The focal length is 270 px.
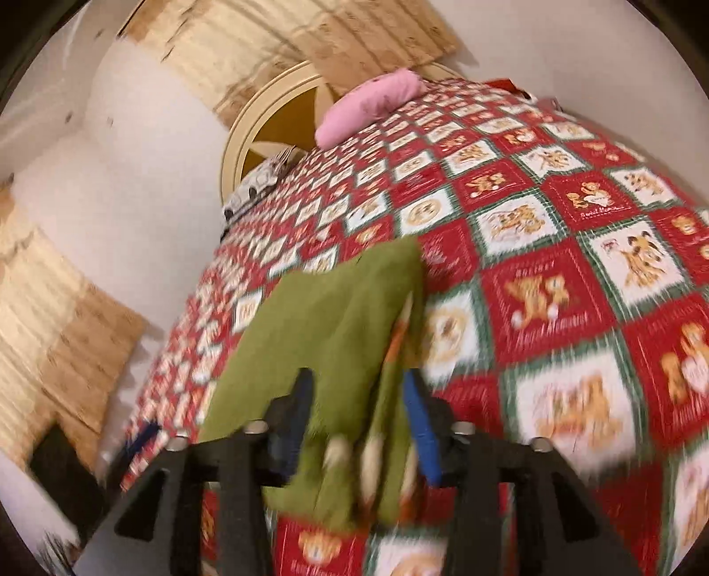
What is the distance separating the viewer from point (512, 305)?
18.1 cm

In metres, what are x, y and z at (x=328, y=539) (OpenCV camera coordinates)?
(-0.021, 0.167, 0.141)

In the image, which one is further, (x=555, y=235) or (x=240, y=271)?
(x=240, y=271)

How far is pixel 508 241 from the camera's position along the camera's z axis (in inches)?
8.59

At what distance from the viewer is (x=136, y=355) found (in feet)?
4.763

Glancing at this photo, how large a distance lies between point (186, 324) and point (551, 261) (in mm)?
1043

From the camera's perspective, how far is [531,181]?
24.1 cm

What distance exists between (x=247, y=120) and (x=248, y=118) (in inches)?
0.60

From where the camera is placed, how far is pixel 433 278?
253 millimetres

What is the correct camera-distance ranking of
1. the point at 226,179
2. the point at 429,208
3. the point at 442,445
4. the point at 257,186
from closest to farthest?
the point at 442,445 < the point at 429,208 < the point at 257,186 < the point at 226,179

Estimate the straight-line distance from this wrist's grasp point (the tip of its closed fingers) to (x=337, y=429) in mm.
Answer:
48

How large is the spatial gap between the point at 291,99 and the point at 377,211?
143.3 cm

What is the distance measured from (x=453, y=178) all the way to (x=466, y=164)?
1.50 inches

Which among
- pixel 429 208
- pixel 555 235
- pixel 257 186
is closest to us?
pixel 555 235

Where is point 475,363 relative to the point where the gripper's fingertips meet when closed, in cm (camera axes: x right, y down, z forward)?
(8.1, 0.4, 4.5)

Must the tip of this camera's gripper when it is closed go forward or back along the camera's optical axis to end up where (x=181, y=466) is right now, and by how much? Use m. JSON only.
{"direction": "back", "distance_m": 0.074}

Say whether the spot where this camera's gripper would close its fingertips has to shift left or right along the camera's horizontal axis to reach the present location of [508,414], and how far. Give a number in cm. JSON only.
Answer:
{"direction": "right", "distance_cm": 8.9}

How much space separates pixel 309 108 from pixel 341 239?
1395 mm

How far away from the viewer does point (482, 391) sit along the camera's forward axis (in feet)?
0.517

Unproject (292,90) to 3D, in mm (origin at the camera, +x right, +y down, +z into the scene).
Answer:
(-383, -1268, 1207)

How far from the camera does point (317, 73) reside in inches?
44.22

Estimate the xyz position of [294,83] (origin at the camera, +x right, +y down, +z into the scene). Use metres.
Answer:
(-0.366, -1.292, 1.175)

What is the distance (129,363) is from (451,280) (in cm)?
209.3

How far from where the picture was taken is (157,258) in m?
1.669

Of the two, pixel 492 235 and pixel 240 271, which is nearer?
pixel 492 235

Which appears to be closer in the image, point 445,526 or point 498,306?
point 445,526

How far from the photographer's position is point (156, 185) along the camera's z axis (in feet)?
5.218
